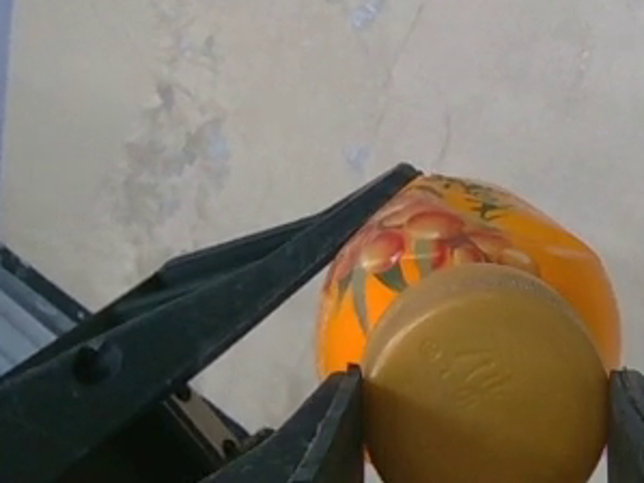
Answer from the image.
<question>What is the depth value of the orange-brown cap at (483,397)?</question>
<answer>13.7 cm</answer>
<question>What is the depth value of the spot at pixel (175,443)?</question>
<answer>24.1 cm</answer>
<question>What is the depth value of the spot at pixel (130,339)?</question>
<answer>19.9 cm</answer>
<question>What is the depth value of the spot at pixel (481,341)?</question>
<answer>13.7 cm</answer>
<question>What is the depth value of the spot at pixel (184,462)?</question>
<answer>24.0 cm</answer>
